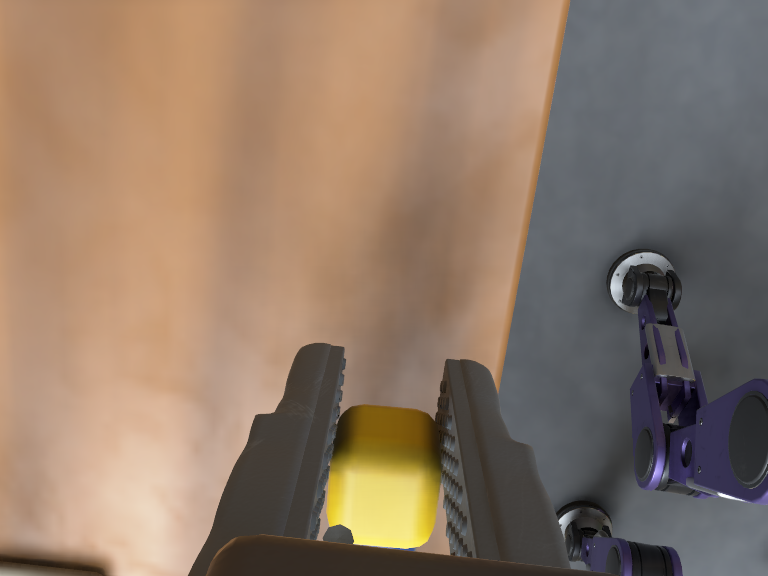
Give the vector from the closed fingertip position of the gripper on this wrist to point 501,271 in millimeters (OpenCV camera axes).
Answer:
(30, -28, 20)

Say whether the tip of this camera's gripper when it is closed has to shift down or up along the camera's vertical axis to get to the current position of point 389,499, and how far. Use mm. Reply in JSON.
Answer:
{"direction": "down", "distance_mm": 20}

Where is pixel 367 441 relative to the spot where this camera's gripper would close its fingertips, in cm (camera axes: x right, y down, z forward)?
(-0.5, 0.9, -2.6)

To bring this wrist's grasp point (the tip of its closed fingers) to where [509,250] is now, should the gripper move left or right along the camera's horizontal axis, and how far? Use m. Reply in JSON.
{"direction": "right", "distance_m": 0.032}

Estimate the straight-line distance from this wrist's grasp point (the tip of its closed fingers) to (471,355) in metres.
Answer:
0.037

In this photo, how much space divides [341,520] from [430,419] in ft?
0.096

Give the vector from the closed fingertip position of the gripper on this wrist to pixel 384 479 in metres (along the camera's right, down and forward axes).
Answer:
(-0.002, 0.016, -0.028)

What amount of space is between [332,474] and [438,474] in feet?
0.073

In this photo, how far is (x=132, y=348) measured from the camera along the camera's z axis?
0.197 metres

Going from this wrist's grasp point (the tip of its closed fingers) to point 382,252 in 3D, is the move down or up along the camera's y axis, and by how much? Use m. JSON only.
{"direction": "up", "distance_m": 0.033}

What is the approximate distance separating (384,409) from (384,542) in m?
0.028

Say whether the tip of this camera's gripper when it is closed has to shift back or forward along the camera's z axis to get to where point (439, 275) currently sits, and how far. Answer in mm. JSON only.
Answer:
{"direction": "forward", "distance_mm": 21}

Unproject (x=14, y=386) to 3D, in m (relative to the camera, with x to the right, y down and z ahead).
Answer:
(-0.110, 0.029, 0.202)

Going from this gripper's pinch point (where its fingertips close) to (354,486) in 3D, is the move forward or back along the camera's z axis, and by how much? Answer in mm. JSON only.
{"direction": "back", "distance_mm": 27}

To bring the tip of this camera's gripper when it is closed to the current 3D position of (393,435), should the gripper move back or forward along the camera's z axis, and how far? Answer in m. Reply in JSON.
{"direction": "back", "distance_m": 0.023}

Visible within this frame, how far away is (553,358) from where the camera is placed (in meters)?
1.002

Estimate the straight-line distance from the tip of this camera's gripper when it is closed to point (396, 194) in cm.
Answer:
5.0

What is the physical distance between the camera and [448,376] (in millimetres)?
155

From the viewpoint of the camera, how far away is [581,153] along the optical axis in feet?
2.992

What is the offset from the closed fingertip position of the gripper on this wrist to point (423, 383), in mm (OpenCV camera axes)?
(10, 5, 31)
